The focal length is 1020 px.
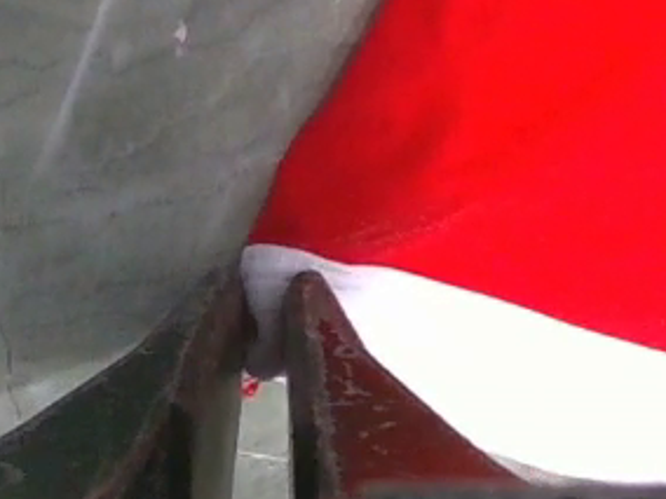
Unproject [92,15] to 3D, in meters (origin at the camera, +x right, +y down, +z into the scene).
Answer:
(-0.030, -0.029, 0.122)

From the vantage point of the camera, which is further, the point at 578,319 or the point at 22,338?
the point at 578,319

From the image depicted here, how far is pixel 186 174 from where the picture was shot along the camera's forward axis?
0.458ft

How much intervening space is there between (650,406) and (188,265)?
0.110m

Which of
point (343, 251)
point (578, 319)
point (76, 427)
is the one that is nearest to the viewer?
point (76, 427)

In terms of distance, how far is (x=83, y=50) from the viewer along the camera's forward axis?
4.86 inches

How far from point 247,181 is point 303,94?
0.015 meters

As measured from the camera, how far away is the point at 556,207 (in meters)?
0.166

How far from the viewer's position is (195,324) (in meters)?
0.115

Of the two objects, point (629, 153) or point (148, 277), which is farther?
point (629, 153)

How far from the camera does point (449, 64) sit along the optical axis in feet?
0.464

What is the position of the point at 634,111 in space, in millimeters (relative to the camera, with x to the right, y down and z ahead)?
(48, -22, 162)

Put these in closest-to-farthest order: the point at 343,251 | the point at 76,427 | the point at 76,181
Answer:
the point at 76,427, the point at 76,181, the point at 343,251

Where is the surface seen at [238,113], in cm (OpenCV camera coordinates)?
(-1.3, -1.9, 13.8)

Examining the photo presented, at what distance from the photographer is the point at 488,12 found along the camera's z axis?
5.50 inches

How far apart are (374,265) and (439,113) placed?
2.6cm

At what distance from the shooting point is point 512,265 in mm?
169

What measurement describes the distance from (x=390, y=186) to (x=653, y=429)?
0.322ft

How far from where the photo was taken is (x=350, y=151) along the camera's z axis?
14.5cm

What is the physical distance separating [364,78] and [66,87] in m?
0.041

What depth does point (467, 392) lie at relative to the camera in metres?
0.184

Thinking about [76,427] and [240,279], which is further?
[240,279]

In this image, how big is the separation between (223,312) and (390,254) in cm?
4.1
